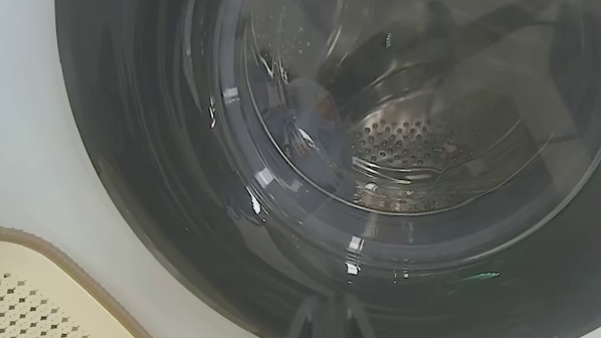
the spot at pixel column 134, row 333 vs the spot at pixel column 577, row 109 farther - The spot at pixel column 134, row 333.
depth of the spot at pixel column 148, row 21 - 34.3 cm.
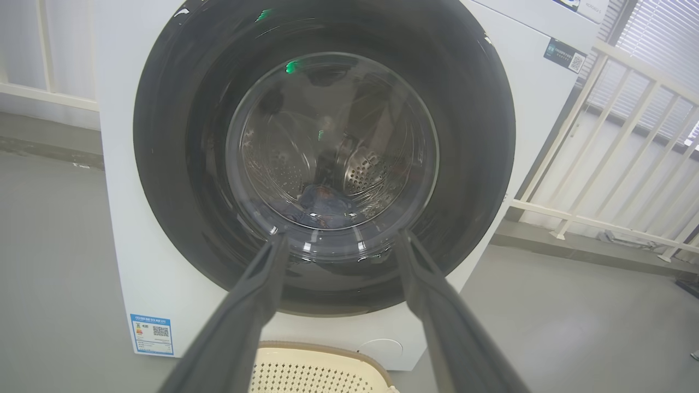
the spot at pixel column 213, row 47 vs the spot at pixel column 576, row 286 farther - The spot at pixel column 576, row 286.
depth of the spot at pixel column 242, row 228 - 38.1 cm.
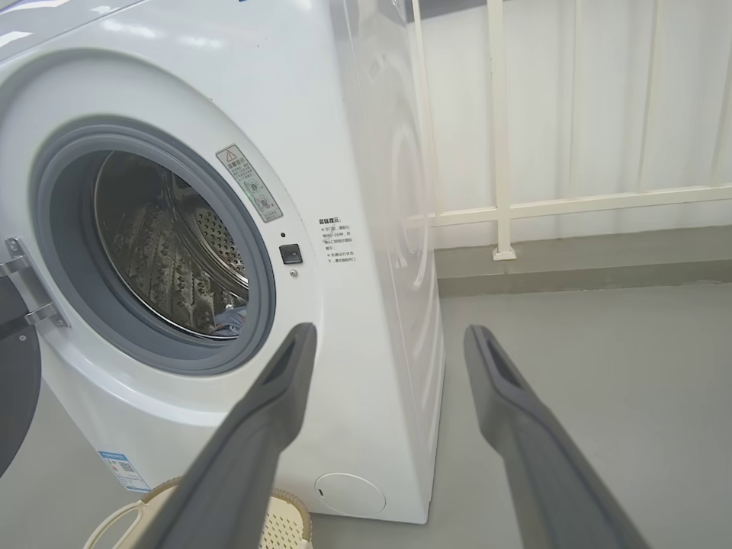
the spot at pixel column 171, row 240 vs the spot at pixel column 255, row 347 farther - The spot at pixel column 171, row 240.
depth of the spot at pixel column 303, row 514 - 45.7 cm.
